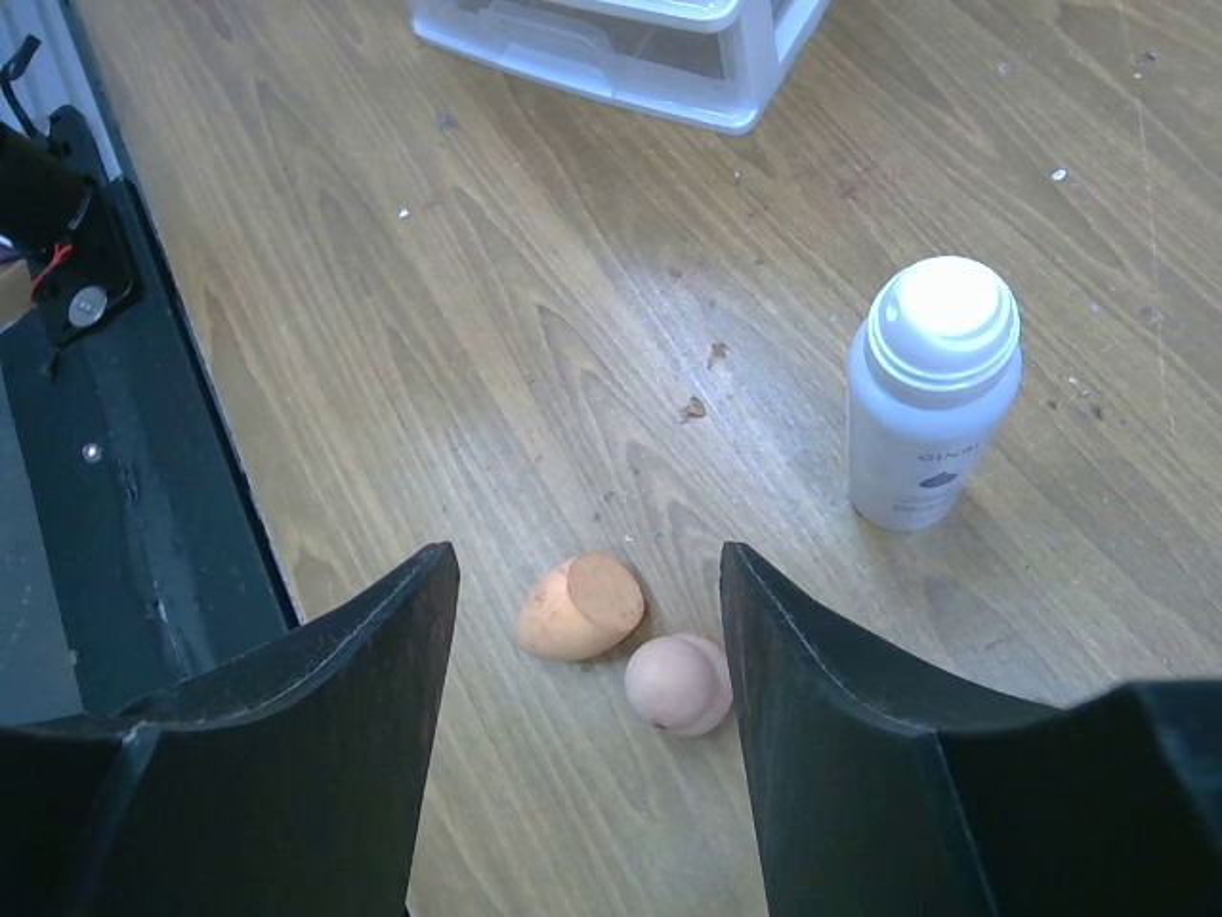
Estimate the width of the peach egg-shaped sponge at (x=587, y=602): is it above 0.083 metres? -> Nope
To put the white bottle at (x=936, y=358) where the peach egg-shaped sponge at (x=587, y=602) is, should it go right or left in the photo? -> Left
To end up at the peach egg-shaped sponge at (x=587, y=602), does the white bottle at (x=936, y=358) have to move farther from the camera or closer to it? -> Farther
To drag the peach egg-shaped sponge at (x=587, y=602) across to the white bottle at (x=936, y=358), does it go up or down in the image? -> Up
